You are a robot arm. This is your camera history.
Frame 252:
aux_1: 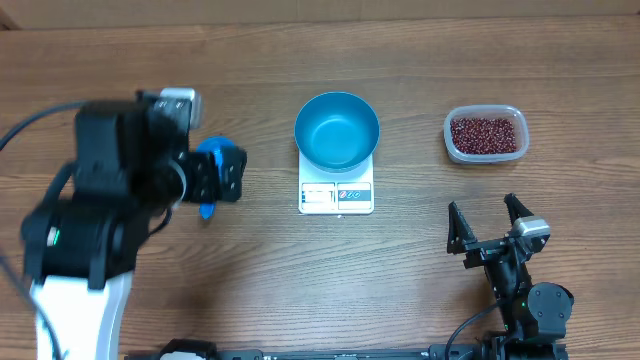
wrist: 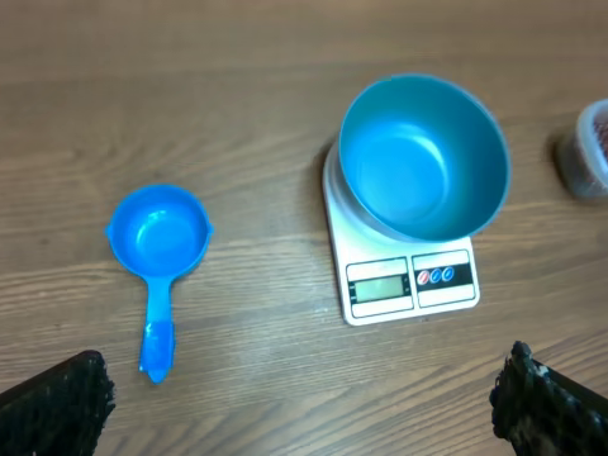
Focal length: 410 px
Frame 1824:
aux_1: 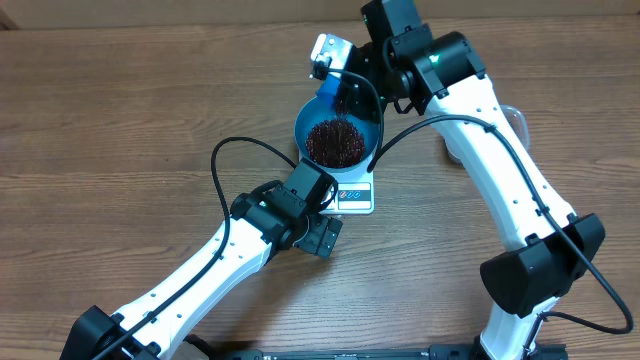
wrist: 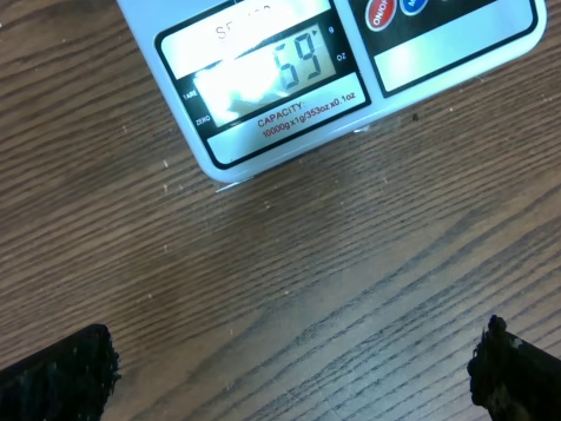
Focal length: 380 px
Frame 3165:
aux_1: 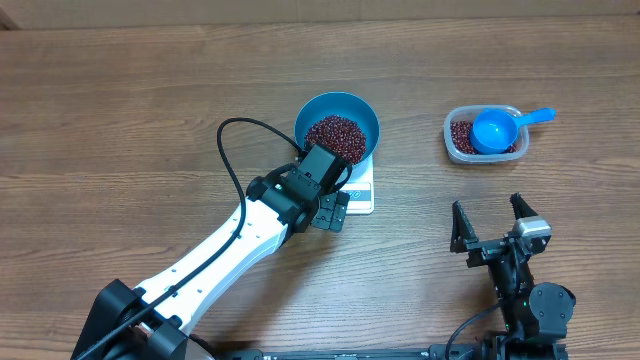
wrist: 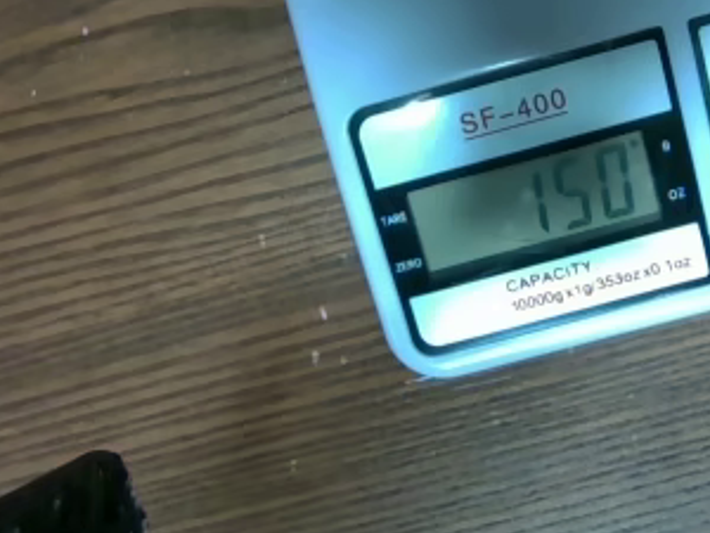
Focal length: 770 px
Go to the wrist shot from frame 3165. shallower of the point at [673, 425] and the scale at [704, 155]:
The scale at [704, 155].
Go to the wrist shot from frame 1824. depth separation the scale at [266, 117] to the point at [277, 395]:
3.4 centimeters.
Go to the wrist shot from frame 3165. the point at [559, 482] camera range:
18.4 centimeters.
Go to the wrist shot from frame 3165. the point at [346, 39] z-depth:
16.1 centimeters.
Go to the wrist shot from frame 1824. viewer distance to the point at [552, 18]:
16.0 centimeters.
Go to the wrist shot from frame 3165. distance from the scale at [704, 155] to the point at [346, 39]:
7.9 centimeters.
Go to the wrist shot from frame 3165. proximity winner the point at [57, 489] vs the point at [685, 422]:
The point at [57, 489].
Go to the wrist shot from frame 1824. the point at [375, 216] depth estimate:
17.4 centimeters.
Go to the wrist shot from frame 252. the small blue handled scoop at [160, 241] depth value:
41.4 centimeters.
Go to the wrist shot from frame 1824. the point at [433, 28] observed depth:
14.6 centimeters.
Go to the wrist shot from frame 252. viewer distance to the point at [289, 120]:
48.0 centimeters.
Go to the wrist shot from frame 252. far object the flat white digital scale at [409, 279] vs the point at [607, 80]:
The point at [607, 80].
